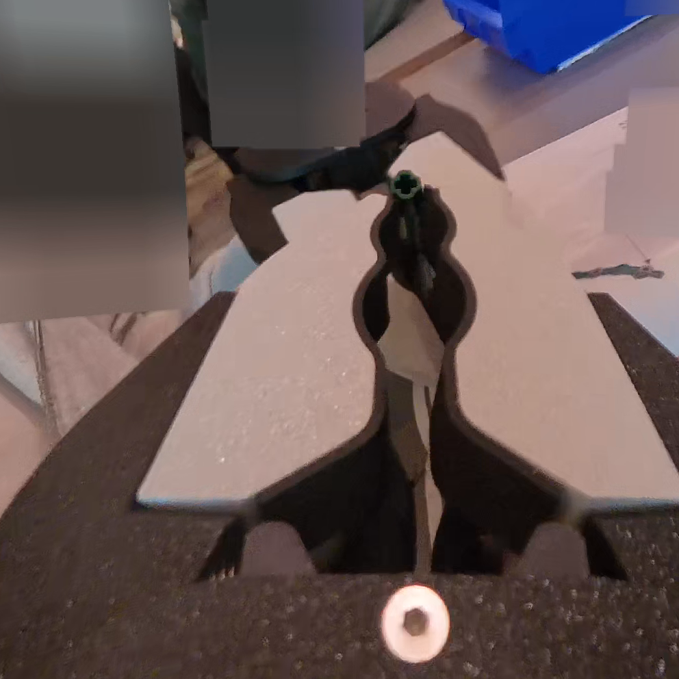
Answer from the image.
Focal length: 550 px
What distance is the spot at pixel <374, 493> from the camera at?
It's about 8.2 cm away.
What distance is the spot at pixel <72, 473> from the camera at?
It's about 7.5 cm away.
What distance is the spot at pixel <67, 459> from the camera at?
It's about 7.6 cm away.
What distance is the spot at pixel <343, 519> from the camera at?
It's about 8.0 cm away.
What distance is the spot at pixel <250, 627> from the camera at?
It's about 5.6 cm away.
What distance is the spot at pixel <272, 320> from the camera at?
It's about 9.1 cm away.
